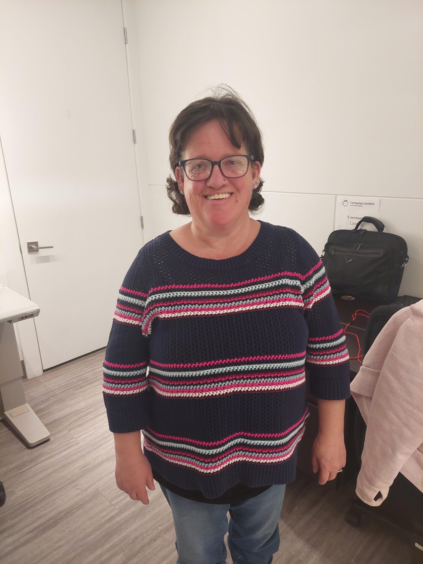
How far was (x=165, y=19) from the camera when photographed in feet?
8.65

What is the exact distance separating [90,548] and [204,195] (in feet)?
4.98

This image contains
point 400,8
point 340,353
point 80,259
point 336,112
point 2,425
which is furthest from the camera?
point 80,259

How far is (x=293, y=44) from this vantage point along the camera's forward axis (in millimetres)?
1957

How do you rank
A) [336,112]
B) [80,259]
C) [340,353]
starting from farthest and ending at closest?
1. [80,259]
2. [336,112]
3. [340,353]

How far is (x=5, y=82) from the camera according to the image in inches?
92.7

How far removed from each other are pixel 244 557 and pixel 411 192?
1537 mm

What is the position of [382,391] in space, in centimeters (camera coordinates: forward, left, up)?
(108, -48, -31)

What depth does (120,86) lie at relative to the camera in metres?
2.90

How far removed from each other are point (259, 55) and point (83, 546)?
2.53 meters

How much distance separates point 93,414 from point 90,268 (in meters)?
1.13

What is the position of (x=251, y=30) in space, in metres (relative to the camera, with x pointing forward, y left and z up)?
(2.13, -0.22, 1.40)

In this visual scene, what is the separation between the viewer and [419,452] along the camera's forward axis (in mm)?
1056

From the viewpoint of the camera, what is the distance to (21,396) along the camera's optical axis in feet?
7.71

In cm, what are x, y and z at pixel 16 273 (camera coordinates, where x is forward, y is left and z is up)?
(261, 133, 6)

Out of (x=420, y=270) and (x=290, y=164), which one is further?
(x=290, y=164)

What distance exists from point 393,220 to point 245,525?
1.39 metres

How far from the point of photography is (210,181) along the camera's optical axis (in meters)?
0.85

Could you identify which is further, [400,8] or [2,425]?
[2,425]

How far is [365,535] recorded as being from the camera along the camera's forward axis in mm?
1537

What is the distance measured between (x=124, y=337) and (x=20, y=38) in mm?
2408

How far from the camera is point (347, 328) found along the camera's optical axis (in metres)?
1.61

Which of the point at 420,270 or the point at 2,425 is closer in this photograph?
the point at 420,270
